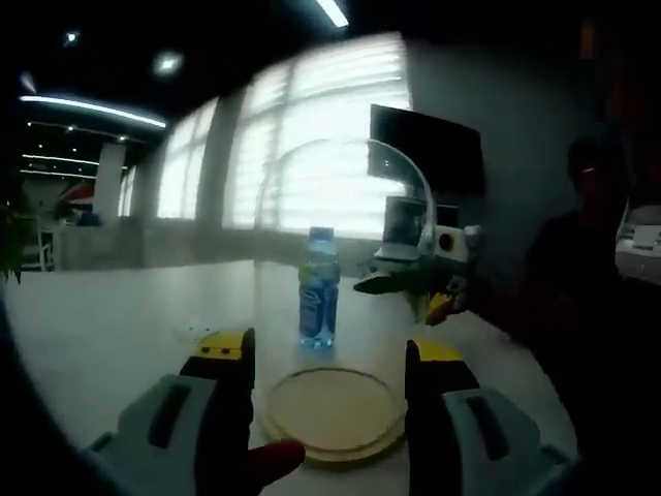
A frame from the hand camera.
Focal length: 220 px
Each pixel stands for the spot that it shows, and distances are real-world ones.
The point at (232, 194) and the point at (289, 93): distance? roughly 1.19 meters
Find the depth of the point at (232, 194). roughly 2.06 meters
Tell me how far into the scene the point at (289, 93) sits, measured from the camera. roughly 1.79 meters
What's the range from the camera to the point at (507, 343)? roughly 0.33 meters
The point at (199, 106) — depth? roughly 2.75 meters
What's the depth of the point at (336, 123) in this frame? roughly 1.54 meters
